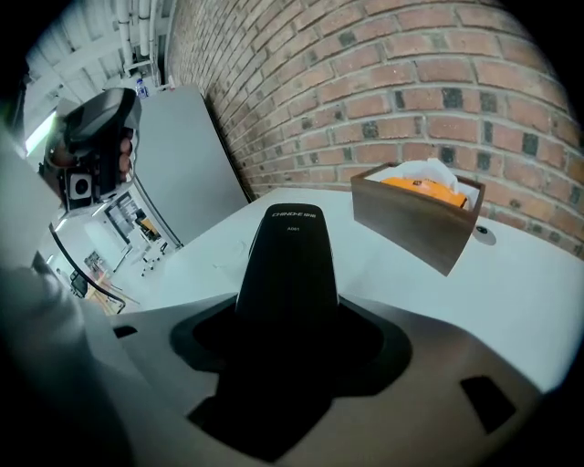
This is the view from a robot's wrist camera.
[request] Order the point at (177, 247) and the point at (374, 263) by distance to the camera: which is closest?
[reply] Comparing how far the point at (177, 247) and the point at (374, 263) are from the camera, the nearer is the point at (374, 263).
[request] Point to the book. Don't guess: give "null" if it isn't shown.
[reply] null
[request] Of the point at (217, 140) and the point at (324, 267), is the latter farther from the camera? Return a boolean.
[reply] false
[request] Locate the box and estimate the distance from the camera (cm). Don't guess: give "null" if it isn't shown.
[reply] (417, 214), 14 cm
